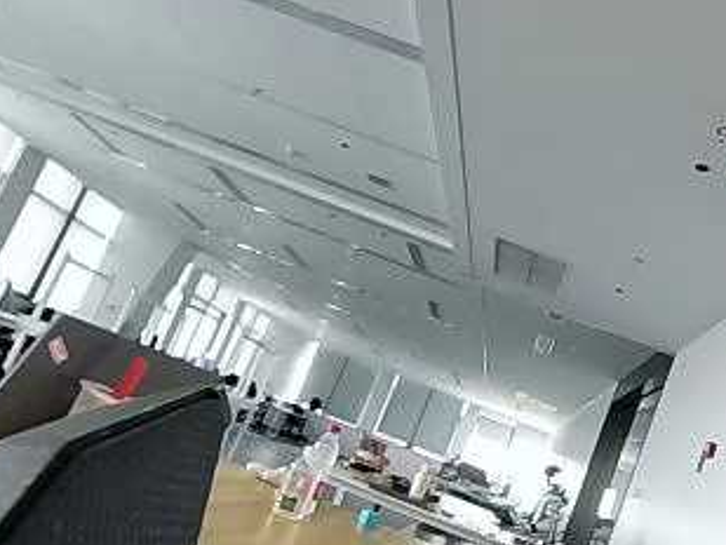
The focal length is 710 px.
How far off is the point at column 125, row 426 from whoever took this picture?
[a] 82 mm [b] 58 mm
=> a
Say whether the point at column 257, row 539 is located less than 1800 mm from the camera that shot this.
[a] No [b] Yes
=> b
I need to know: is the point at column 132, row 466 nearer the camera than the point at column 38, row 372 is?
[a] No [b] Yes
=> b
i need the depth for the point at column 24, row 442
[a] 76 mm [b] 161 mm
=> a
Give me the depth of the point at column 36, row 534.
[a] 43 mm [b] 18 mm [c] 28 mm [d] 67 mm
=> d
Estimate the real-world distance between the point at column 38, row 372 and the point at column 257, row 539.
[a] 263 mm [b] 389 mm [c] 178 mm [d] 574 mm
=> d
